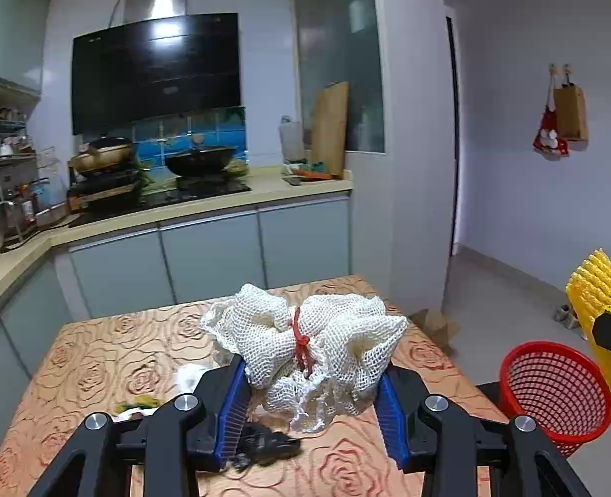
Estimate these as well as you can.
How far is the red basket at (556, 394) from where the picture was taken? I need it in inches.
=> 13.7 in.
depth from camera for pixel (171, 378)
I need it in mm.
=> 367 mm.
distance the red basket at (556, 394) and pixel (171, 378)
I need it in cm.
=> 61.8 cm.
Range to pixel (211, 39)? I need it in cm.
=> 119.3 cm.
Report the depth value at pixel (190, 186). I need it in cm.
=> 126.0 cm.
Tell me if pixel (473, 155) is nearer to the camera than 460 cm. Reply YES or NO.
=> YES.
